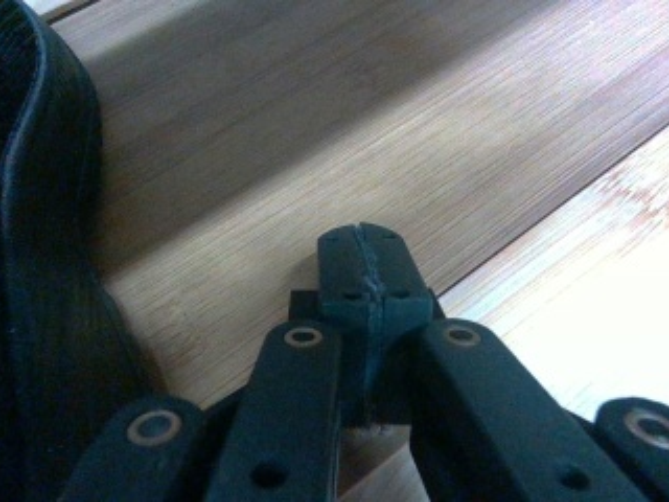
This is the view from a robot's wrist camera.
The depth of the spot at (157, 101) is 156 mm.
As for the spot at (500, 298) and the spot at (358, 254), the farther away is the spot at (500, 298).
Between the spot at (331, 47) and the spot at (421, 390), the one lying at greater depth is the spot at (331, 47).
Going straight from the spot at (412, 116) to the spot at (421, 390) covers 95 mm.
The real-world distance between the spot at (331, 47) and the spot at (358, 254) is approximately 102 mm.
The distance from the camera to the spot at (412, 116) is 143 mm.
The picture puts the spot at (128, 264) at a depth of 125 mm.
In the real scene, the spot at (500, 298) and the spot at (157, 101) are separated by 128 mm, point to point.
